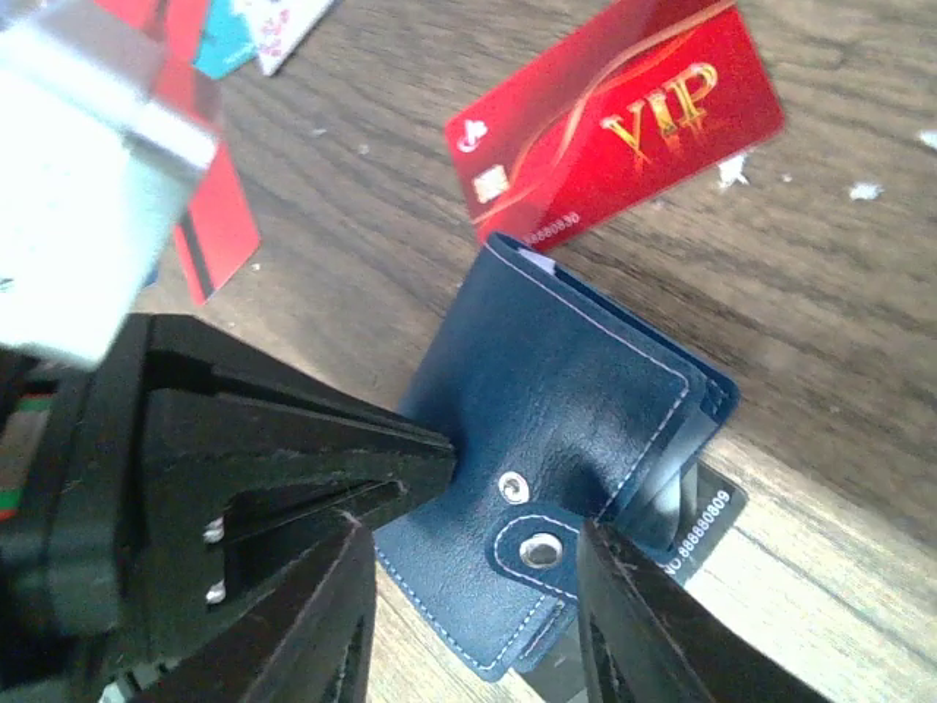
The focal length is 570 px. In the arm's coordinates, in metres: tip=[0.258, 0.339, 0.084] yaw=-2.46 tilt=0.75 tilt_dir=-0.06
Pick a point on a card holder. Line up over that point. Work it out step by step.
Card holder: pixel (577, 416)
Spot straight below the gripper: (579, 510)
Offset right in the picture ≈ -0.003 m
Offset up in the picture ≈ 0.020 m
Picture right, in the arm's axes = (cos(yaw), sin(yaw)) = (cos(-2.46), sin(-2.46)) = (-0.777, -0.630)
Picture up, in the arm's axes = (-sin(yaw), cos(yaw)) = (0.630, -0.777)
Move = offset right × picture right + offset up × picture up = -0.003 × (-0.777, -0.630) + 0.020 × (0.630, -0.777) = (0.015, -0.014) m
Goal = tip + move = (0.258, 0.339) + (0.015, -0.014) = (0.273, 0.325) m
Length of the move = √(0.015² + (-0.014)²) = 0.021 m
Lined up before moving (within 0.02 m)? 0.021 ≥ 0.02, so no
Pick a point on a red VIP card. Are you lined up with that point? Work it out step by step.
Red VIP card: pixel (652, 94)
Spot straight below the gripper: (579, 510)
Offset right in the picture ≈ 0.011 m
Offset up in the picture ≈ 0.103 m
Picture right, in the arm's axes = (cos(yaw), sin(yaw)) = (cos(-2.46), sin(-2.46)) = (-0.777, -0.630)
Picture up, in the arm's axes = (-sin(yaw), cos(yaw)) = (0.630, -0.777)
Move = offset right × picture right + offset up × picture up = 0.011 × (-0.777, -0.630) + 0.103 × (0.630, -0.777) = (0.056, -0.087) m
Goal = tip + move = (0.258, 0.339) + (0.056, -0.087) = (0.314, 0.252) m
Length of the move = √(0.056² + (-0.087)²) = 0.103 m
Lined up (within 0.02 m)? 0.103 ≥ 0.02, so no
